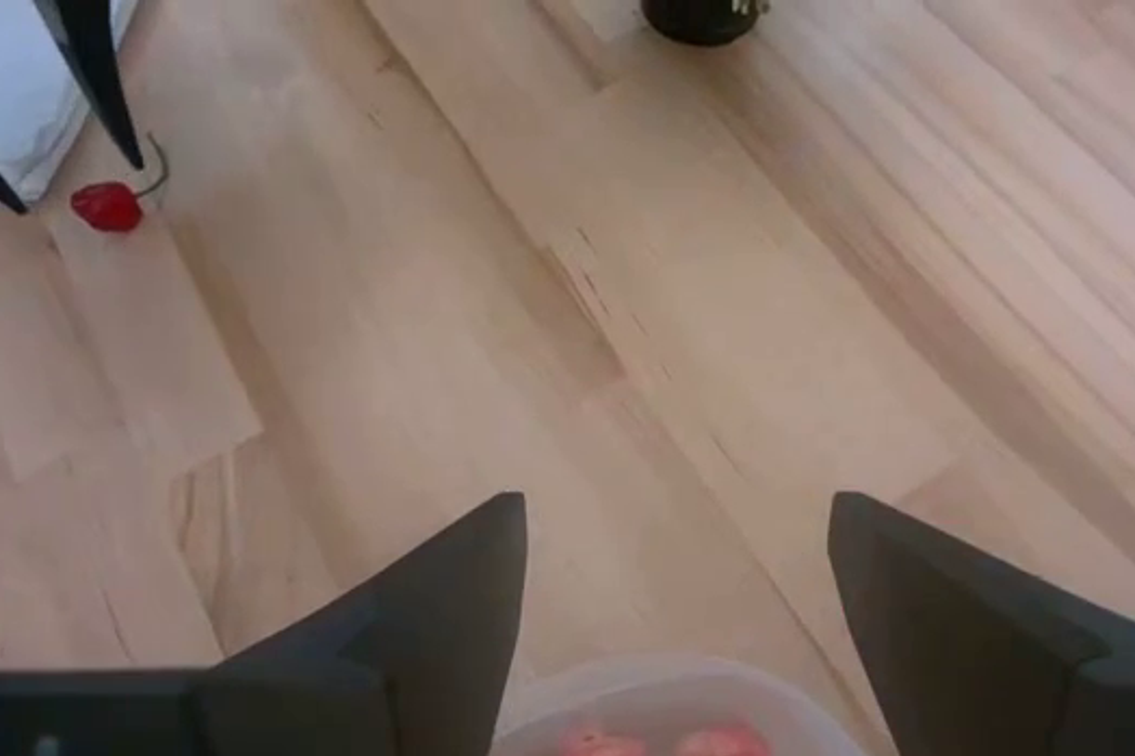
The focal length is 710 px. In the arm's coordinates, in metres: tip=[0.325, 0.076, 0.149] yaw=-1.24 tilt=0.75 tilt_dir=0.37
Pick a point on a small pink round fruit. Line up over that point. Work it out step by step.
Small pink round fruit: at (718, 748)
Where the gripper would land: (662, 610)
Error right in the picture: about 0.017 m
Error up in the picture: about -0.046 m
Picture right, in the arm's axes = (cos(yaw), sin(yaw)) = (cos(-1.24), sin(-1.24)) = (0.325, -0.946)
Picture up, in the arm's axes = (-sin(yaw), cos(yaw)) = (0.946, 0.325)
Move = error right * picture right + error up * picture up = 0.017 * (0.325, -0.946) + (-0.046) * (0.946, 0.325) = (-0.038, -0.031) m
New position = tip + move = (0.325, 0.076) + (-0.038, -0.031) = (0.287, 0.045) m
Length of the move = sqrt((-0.038)^2 + (-0.031)^2) = 0.049 m
Lined up already (within 0.02 m)? 0.049 >= 0.02, so no
